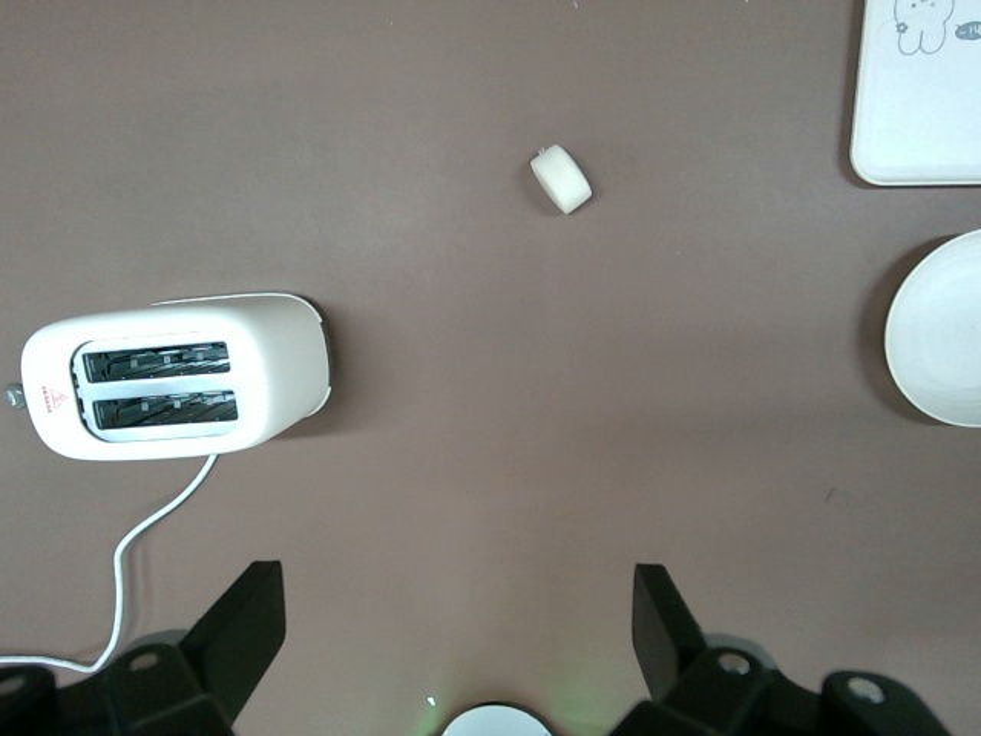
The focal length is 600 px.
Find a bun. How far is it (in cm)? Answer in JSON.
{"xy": [561, 178], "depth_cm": 56.9}
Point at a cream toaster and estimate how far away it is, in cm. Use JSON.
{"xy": [178, 381], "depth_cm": 52.8}
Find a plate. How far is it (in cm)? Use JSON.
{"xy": [938, 330], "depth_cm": 60.3}
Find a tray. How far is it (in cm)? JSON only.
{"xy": [920, 92], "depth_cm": 56.7}
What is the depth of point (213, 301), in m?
0.605
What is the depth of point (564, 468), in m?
0.655
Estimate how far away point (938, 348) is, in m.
0.607
